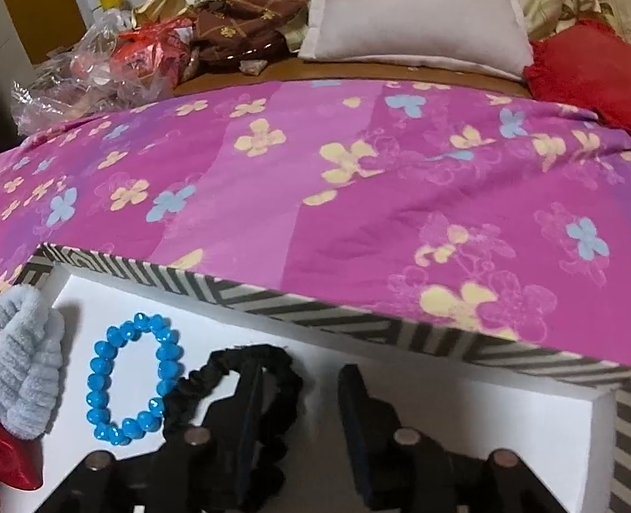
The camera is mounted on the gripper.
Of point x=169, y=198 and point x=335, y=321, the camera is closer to point x=335, y=321.
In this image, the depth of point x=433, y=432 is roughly 111 millimetres.
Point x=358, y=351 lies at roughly 130 millimetres from the camera.
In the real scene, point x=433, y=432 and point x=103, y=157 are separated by 400 millimetres, point to point.
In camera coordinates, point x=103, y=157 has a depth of 314 millimetres.
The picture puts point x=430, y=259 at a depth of 169 millimetres.
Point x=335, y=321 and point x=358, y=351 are 22 millimetres apart.
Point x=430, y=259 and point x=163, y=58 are 597 millimetres apart.
